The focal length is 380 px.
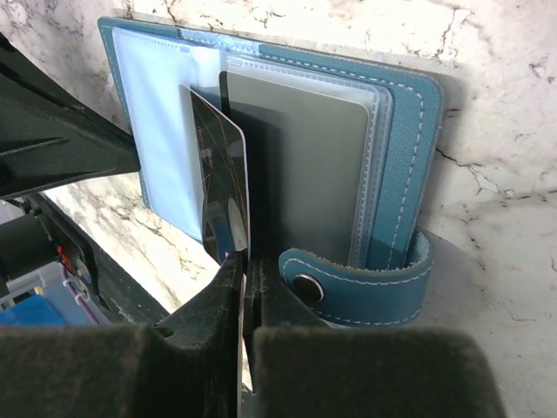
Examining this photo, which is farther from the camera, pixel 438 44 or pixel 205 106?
pixel 205 106

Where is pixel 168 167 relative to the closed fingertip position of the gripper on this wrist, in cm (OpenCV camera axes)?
(-4.1, -3.9, 2.7)

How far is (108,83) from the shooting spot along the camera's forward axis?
0.203m

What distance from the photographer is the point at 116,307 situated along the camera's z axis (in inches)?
15.12

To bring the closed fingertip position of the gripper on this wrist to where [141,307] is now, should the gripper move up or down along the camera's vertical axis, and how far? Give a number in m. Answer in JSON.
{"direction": "down", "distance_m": 0.069}

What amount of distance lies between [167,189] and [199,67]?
75 mm

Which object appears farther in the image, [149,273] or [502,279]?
[149,273]

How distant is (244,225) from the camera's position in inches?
5.41

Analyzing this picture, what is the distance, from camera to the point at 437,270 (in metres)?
0.110

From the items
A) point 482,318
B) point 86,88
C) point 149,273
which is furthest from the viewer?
point 149,273

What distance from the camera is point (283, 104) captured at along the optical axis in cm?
11.0

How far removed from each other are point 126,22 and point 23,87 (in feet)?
0.195

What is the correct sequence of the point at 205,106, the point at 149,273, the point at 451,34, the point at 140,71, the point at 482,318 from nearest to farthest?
1. the point at 451,34
2. the point at 482,318
3. the point at 205,106
4. the point at 140,71
5. the point at 149,273

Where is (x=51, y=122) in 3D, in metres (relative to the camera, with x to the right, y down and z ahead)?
(-0.107, -0.041, 0.174)

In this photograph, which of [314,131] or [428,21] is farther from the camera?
[314,131]

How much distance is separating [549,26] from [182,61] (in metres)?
0.108

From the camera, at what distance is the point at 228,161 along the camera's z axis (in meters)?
0.131

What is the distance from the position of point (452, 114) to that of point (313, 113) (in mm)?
35

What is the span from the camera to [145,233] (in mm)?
255

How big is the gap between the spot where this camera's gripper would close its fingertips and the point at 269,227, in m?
0.017

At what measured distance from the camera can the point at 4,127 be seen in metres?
0.174

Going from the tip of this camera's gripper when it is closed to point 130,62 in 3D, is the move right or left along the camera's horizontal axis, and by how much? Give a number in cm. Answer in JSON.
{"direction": "left", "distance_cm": 5.2}

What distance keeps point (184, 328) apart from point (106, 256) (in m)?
0.308

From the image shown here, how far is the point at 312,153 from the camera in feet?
0.361

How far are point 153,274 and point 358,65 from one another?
0.756 feet

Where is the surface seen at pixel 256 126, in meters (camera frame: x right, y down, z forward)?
(-0.007, -0.026, 0.121)

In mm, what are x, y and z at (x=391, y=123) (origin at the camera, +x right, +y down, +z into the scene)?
(27, -21, 92)
